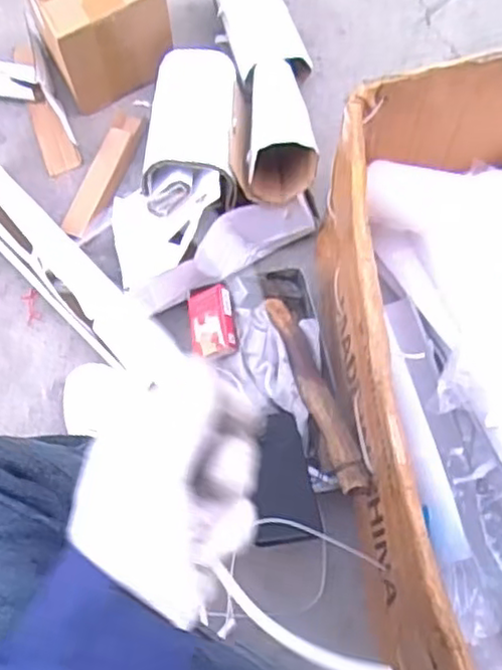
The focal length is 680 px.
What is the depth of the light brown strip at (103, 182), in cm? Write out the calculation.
Edges: (135, 115), (73, 237)
True size ≈ 20.5 cm
Size in pixels = √((135 − 73)² + (237 − 115)²) = 137 px
Depth = focal length × true size ÷ size in pixels = 680 × 20.5 ÷ 137 = 101.8 cm
